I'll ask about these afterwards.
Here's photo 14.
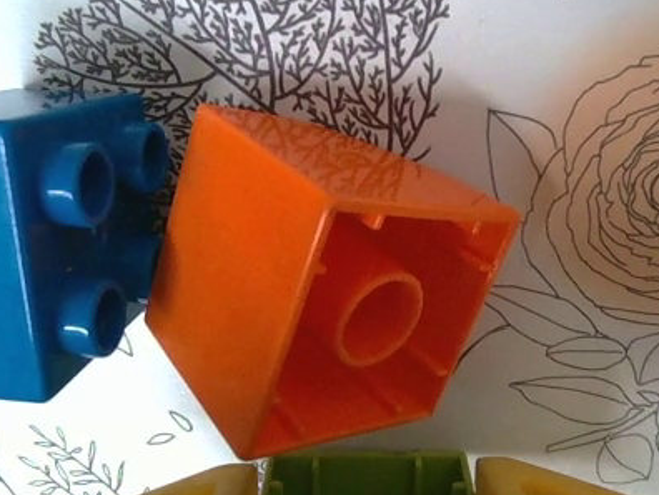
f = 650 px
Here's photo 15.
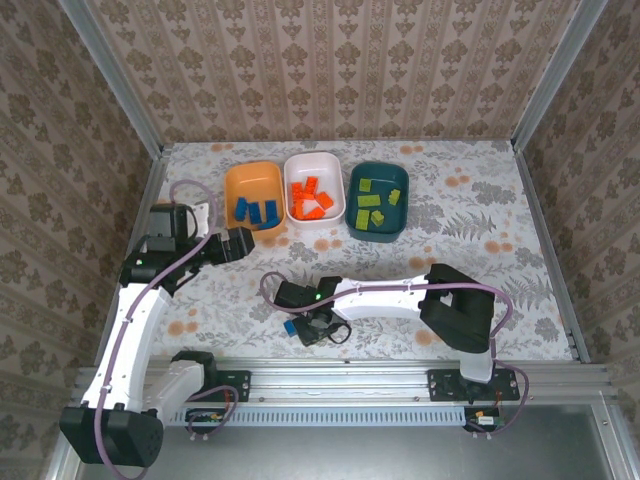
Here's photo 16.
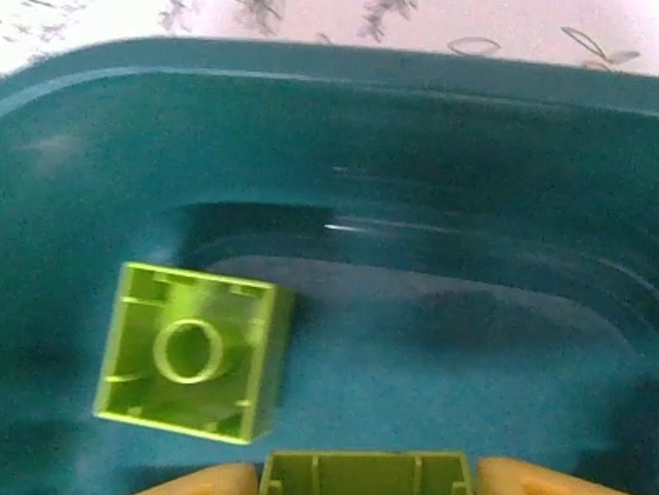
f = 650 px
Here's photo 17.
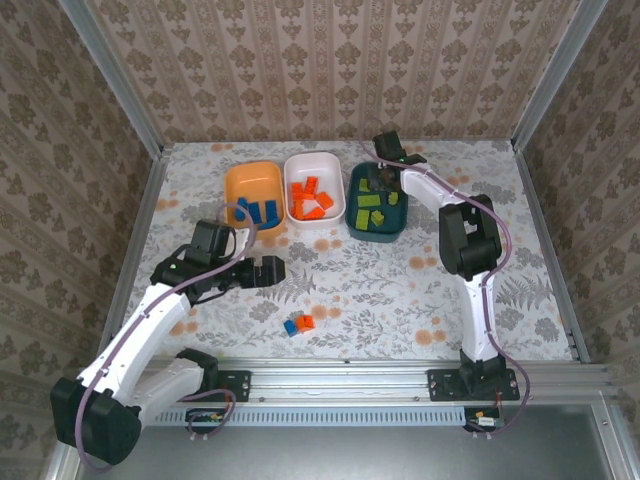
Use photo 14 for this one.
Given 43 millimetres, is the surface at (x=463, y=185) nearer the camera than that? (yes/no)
no
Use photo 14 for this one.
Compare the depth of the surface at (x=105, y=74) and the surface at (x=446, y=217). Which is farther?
The surface at (x=105, y=74) is more distant.
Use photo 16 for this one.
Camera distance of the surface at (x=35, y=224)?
Looks like 117 millimetres.
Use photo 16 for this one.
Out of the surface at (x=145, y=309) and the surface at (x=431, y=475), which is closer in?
It's the surface at (x=431, y=475).
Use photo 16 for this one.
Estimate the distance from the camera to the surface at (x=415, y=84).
It's 88 millimetres away.
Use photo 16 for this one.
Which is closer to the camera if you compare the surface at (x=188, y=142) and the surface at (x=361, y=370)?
the surface at (x=188, y=142)
